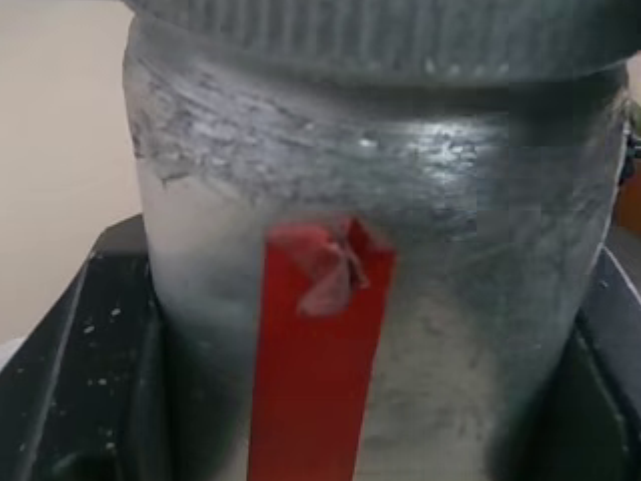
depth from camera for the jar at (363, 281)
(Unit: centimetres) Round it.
about 6 cm
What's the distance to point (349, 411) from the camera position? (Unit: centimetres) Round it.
about 6 cm
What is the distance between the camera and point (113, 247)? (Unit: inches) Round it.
about 3 in
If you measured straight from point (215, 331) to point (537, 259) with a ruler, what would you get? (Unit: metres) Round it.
about 0.03 m
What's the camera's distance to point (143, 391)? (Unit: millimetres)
about 66 mm
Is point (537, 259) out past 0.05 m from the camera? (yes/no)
yes
